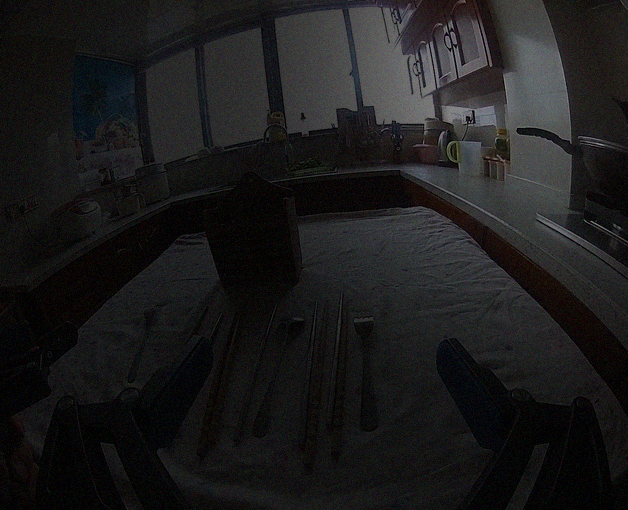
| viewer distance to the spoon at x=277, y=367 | 10.5 inches. |
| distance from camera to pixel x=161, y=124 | 80.9 inches. |
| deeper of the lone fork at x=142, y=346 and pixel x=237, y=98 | Pixel x=237, y=98. |
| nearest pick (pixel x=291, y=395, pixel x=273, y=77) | Pixel x=291, y=395. |
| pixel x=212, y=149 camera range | 79.1 inches. |
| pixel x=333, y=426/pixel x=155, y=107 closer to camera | Pixel x=333, y=426. |
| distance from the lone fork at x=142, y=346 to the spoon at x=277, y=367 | 8.5 inches. |
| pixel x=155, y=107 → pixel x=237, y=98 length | 35.1 inches. |
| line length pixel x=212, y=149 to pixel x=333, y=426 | 89.0 inches. |
